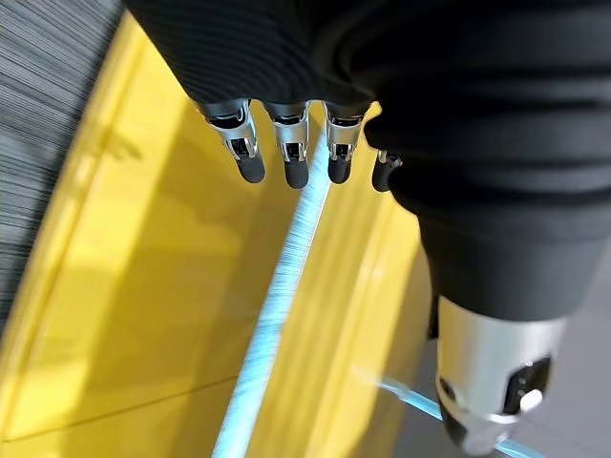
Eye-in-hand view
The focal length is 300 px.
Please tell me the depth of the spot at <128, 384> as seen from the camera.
Relative to the camera, the spot at <128, 384> sits at a depth of 35.4 centimeters.

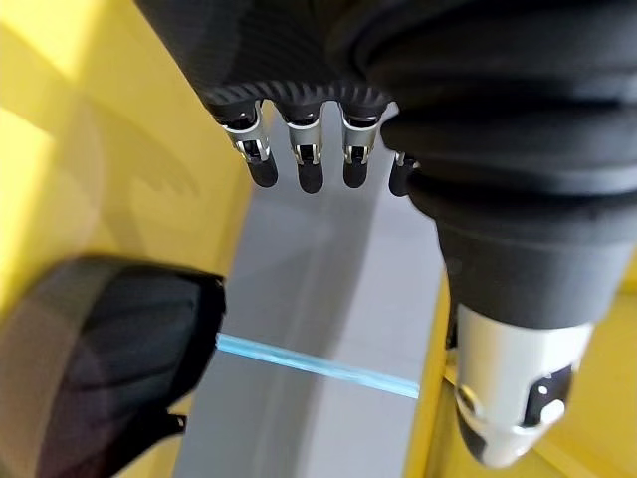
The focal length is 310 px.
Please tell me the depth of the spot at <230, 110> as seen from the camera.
Relative to the camera, the spot at <230, 110> sits at a depth of 10.6 centimeters.

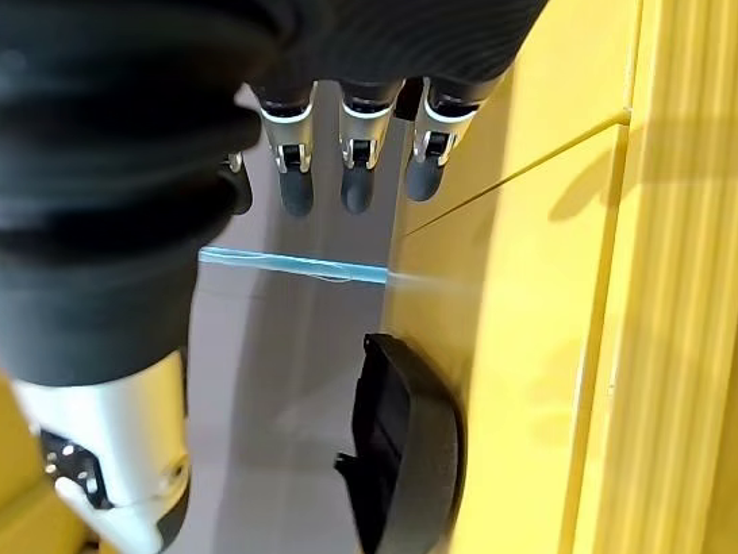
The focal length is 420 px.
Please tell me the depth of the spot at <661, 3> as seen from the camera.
Relative to the camera, the spot at <661, 3> sits at a depth of 14.4 centimeters.

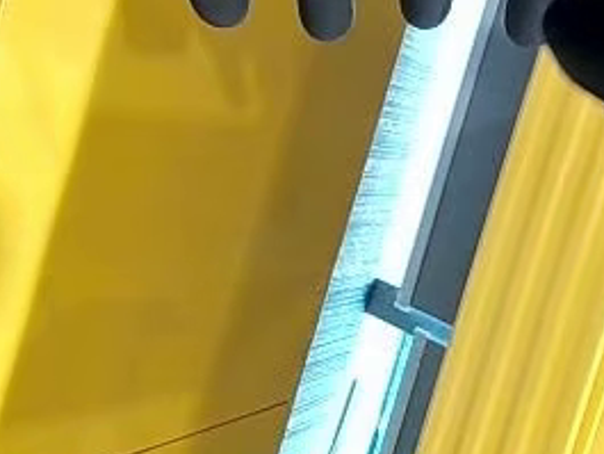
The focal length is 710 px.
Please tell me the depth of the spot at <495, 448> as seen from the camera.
Relative to the camera, the spot at <495, 448> sits at a depth of 16.9 centimeters.

